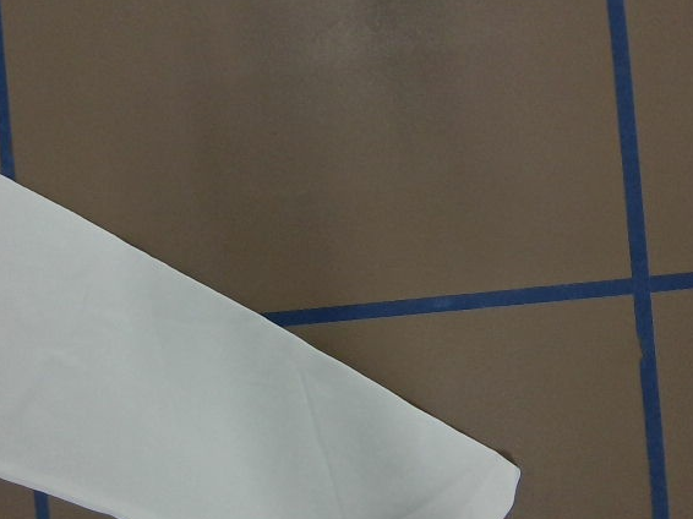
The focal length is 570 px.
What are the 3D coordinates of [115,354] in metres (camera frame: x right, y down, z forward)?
(-0.154, 0.063, 0.373)

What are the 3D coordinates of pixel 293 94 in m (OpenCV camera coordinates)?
(-0.034, -0.106, 0.364)

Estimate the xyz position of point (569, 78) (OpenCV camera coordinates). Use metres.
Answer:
(0.137, -0.111, 0.353)

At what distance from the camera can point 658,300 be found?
351 millimetres

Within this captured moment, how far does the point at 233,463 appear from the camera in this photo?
369mm

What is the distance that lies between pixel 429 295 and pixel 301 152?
0.402 ft

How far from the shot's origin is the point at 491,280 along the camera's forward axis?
357 mm

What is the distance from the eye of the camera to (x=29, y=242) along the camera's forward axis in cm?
37.7

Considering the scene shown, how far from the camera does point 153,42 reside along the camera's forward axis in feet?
1.22

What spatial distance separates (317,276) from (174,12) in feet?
0.64

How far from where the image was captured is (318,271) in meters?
0.36

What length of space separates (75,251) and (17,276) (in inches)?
1.76

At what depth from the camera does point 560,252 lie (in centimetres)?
35.5

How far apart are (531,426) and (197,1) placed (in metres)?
0.35

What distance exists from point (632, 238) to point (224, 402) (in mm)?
277

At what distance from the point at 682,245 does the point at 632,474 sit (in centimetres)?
14.4

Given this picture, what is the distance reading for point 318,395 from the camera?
1.196 feet

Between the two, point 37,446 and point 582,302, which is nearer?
point 582,302

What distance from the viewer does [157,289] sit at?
371 millimetres
